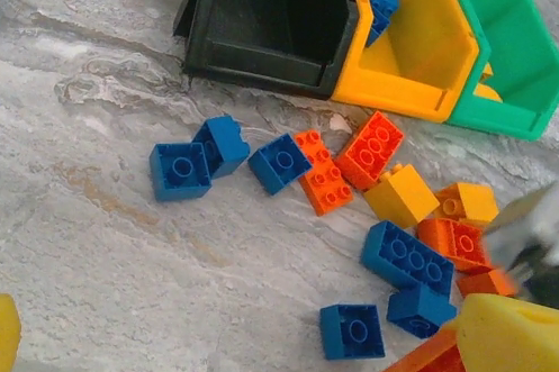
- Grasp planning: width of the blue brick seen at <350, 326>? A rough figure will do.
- 4 centimeters
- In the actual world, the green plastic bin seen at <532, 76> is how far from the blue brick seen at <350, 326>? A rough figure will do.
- 33 centimeters
